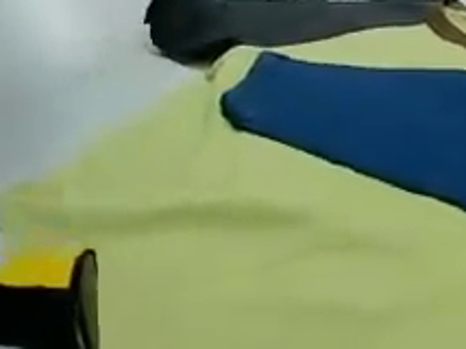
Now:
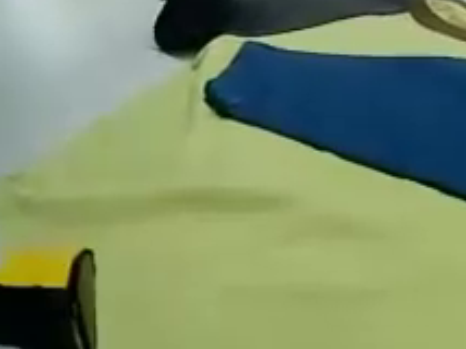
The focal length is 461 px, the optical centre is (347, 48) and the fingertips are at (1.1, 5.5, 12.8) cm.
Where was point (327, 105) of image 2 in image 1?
[344, 118]
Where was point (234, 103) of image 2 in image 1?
[249, 116]
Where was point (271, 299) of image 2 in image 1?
[285, 314]
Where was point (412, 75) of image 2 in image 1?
[430, 88]
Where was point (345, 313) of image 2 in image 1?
[360, 329]
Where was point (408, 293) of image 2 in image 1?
[424, 311]
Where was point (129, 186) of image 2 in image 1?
[142, 198]
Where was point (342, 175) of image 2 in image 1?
[358, 190]
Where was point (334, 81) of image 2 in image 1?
[350, 94]
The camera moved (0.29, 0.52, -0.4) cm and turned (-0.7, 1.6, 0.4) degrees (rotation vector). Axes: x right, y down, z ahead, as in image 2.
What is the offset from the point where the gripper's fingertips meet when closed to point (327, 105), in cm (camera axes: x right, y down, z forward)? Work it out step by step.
In image 1: (344, 118)
Lens distortion: small
Without the rotation = (344, 118) rotated by (0.7, -1.6, -0.4) degrees = (332, 112)
Parallax in y = 112 - 105 = 7 px, too small to triangulate
Depth by eye ~ 32.0 cm
Right of the camera = (x - centre x) * depth / focal length = (327 - 347) * 32.0 / 461 = -1.4 cm
Down from the camera = (y - centre y) * depth / focal length = (105 - 48) * 32.0 / 461 = 4.0 cm
From the fingertips = (right, down, depth) - fingertips = (-1.4, 4.0, 32.0) - (1.1, 5.5, 12.8) = (-2.5, -1.5, 19.2) cm
Would closing now pinch that exact spot? no
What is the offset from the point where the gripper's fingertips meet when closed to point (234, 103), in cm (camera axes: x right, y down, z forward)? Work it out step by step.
In image 1: (249, 116)
Lens distortion: small
Without the rotation = (249, 116) rotated by (0.7, -1.6, -0.4) degrees = (236, 111)
Parallax in y = 111 - 103 = 8 px, too small to triangulate
Depth by eye ~ 33.4 cm
Right of the camera ~ -8.4 cm
Down from the camera ~ 4.1 cm
From the fingertips = (right, down, depth) - fingertips = (-8.4, 4.1, 33.4) - (1.1, 5.5, 12.8) = (-9.5, -1.4, 20.6) cm
Would closing now pinch that exact spot? no
